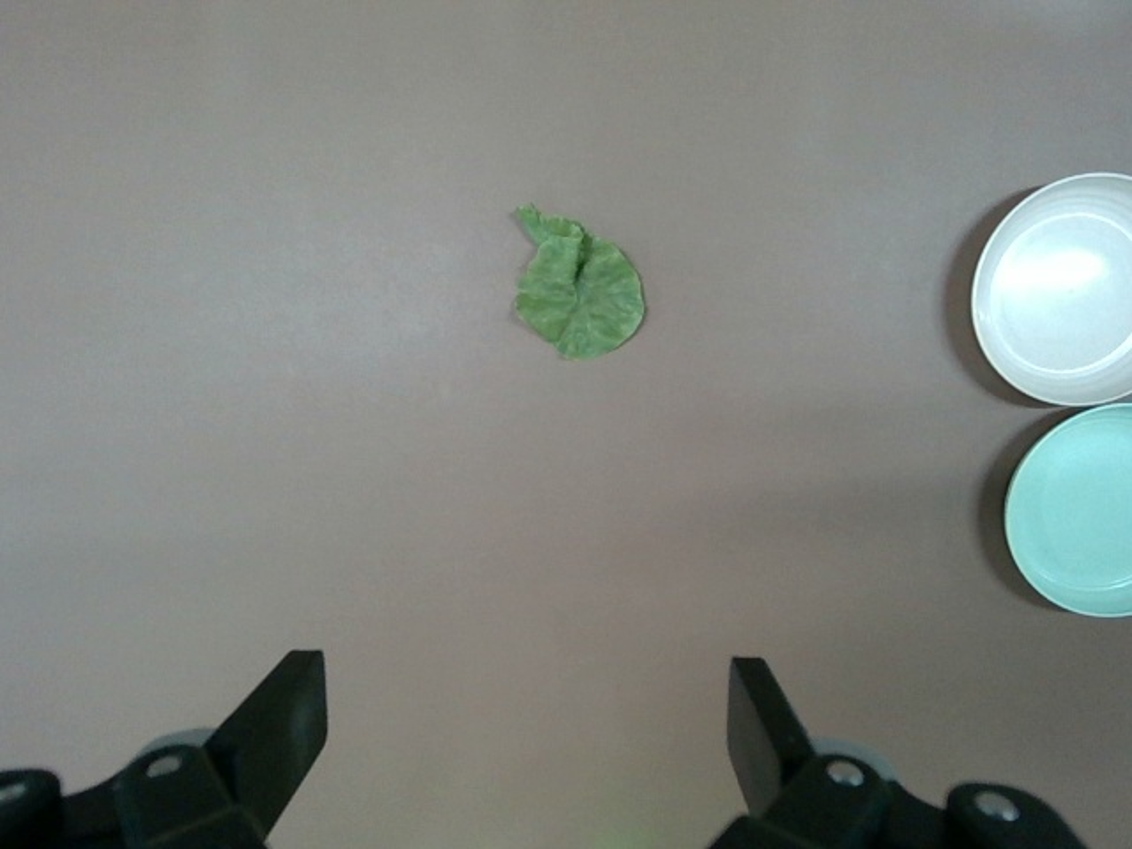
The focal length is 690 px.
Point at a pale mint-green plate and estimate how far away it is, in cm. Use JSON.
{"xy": [1070, 487], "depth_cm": 62.5}
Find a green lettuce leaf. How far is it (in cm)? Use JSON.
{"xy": [579, 299], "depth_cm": 62.3}
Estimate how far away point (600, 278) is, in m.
0.62
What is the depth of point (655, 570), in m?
0.66
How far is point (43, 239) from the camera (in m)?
0.64
